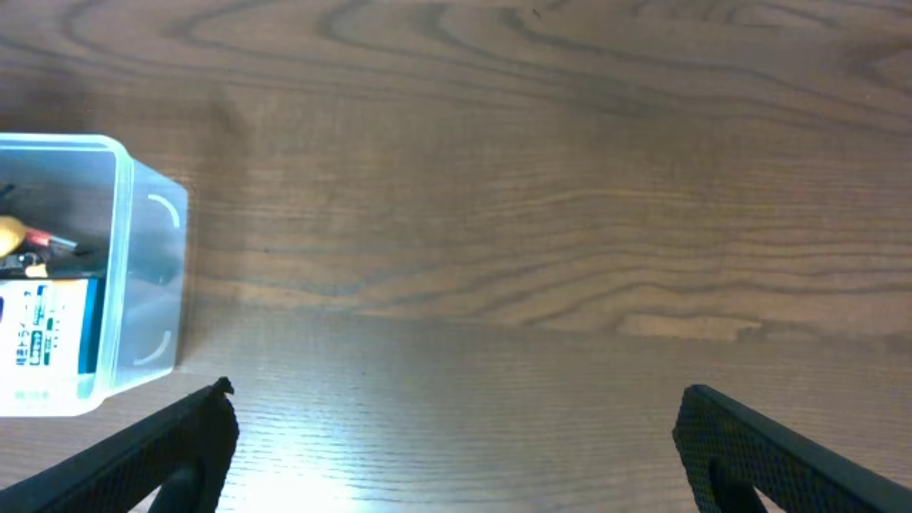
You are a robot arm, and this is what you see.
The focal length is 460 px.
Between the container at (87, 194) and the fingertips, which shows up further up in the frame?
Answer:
the container at (87, 194)
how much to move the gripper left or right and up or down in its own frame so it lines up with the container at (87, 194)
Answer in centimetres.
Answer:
32.0 cm left and 4.7 cm down
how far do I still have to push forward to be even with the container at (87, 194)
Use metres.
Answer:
0.311 m
